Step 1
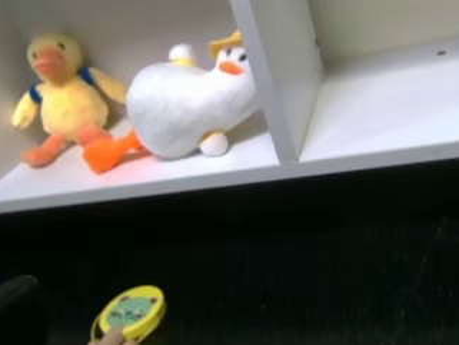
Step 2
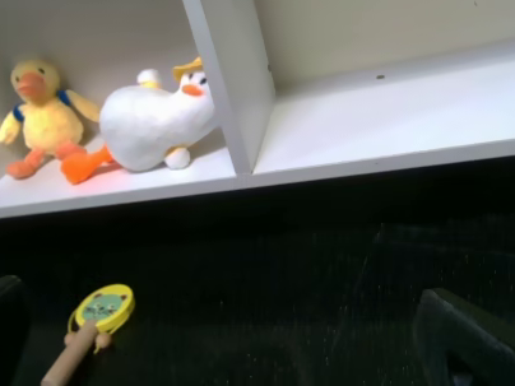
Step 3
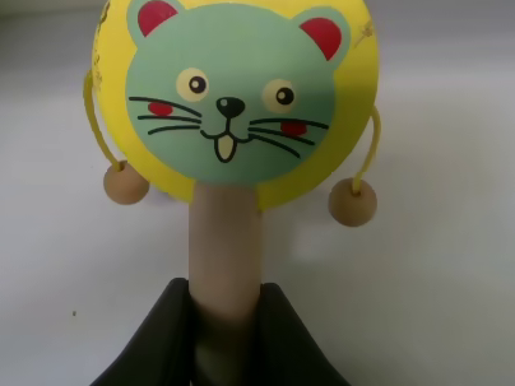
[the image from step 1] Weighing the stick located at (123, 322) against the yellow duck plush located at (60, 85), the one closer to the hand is the stick.
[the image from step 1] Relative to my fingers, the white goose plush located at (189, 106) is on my left.
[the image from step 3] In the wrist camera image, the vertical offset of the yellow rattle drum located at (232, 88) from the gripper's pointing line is five centimetres up.
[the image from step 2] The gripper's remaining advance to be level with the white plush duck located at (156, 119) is twenty-five centimetres.
